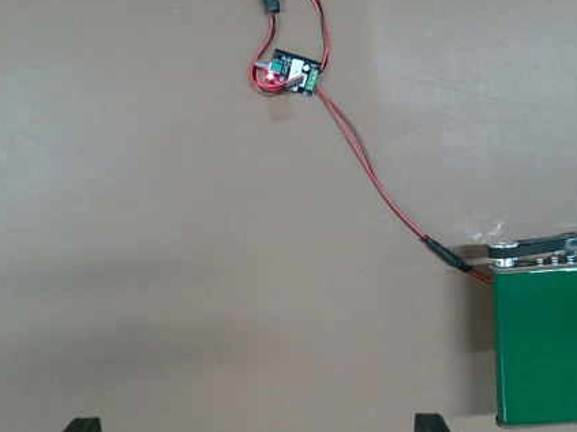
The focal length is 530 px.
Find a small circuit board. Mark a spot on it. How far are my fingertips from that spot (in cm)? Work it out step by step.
Where the fingertips would meet: pixel (261, 427), depth ≈ 16.4 cm
Small circuit board: pixel (288, 66), depth ≈ 52.6 cm
Forward = object depth − fingertip depth = 52.6 − 16.4 = 36.2 cm
Right of the fingertips ≈ 0.4 cm
Down from the fingertips ≈ -22.4 cm
Straight-line distance = √(forward² + right² + down²) = √(36.2² + 0.4² + (-22.4)²) = 42.6 cm
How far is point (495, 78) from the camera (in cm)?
53.5
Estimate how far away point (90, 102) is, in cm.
54.2
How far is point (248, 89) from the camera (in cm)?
53.9
